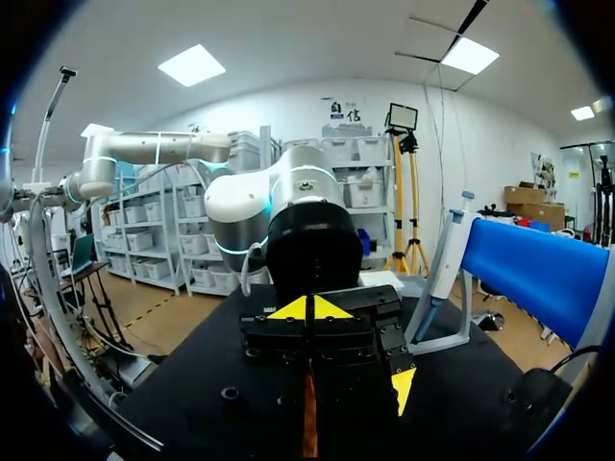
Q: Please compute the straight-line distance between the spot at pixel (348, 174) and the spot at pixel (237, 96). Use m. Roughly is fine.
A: 1.9
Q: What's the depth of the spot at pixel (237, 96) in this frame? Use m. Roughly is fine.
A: 2.3
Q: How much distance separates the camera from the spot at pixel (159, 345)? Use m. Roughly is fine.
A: 1.1
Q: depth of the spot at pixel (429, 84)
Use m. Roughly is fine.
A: 2.0
